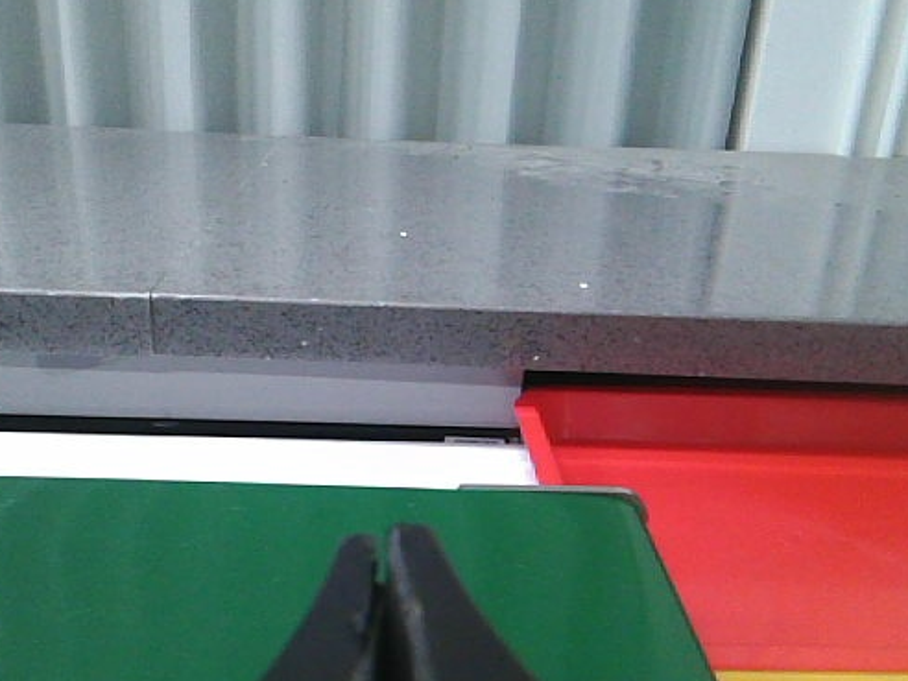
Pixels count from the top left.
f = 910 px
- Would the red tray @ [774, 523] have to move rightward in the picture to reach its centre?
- no
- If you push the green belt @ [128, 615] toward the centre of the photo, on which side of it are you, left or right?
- left
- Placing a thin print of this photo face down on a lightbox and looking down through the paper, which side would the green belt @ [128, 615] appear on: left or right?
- right
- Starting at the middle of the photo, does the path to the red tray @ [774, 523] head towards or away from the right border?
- towards
